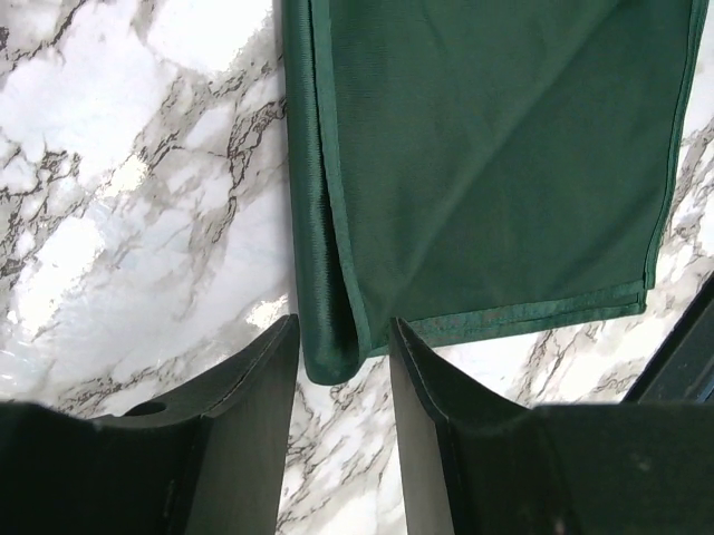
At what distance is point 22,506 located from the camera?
3.4cm

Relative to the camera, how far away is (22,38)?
14.4cm

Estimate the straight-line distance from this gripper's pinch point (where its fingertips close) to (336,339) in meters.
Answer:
0.05

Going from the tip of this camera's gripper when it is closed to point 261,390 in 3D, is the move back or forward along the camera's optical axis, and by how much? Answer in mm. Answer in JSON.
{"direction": "back", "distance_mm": 54}

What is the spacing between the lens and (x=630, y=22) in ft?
0.74

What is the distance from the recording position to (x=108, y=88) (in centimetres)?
15.6

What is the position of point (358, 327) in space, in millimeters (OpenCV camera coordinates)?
(-1, 24, 196)

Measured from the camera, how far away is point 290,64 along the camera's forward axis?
17.2cm

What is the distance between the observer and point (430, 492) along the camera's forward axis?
64 millimetres

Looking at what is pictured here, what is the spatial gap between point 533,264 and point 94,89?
0.22m

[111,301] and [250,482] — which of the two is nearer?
[250,482]

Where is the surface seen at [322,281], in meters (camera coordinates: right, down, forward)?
(-0.016, 0.004, 0.189)

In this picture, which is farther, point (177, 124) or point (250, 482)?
point (177, 124)

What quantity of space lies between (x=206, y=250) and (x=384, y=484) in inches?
6.54

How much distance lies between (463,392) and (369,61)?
0.499 feet

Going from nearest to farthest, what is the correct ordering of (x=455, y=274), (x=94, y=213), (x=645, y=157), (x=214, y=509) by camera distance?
(x=214, y=509) < (x=94, y=213) < (x=455, y=274) < (x=645, y=157)

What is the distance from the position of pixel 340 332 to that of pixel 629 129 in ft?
0.66

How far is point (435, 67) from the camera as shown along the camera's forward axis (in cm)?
19.6

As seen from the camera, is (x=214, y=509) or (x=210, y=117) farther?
(x=210, y=117)

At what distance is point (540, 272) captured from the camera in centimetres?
24.7

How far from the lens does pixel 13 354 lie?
165 mm

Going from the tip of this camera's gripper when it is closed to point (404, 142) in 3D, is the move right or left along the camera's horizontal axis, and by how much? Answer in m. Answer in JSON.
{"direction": "right", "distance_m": 0.027}

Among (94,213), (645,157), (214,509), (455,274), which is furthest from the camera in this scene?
(645,157)

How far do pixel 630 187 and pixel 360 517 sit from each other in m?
0.25

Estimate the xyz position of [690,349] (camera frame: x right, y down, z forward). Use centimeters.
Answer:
(25.0, 5.8, 32.7)

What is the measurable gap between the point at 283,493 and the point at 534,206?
20.2 cm

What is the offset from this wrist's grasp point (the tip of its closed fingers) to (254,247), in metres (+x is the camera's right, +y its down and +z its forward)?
(-0.039, -0.029, 0.040)
